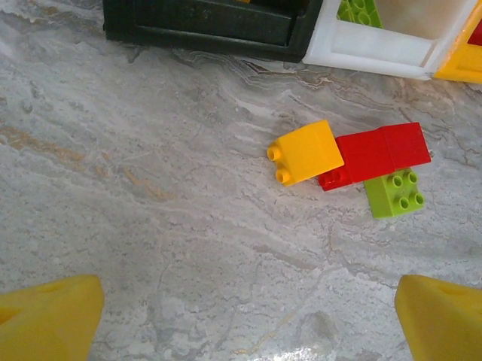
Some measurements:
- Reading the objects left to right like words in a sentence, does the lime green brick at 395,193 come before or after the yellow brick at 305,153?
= after
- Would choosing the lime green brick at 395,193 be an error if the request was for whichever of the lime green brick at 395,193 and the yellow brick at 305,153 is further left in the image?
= yes
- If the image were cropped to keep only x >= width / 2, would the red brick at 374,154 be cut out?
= no
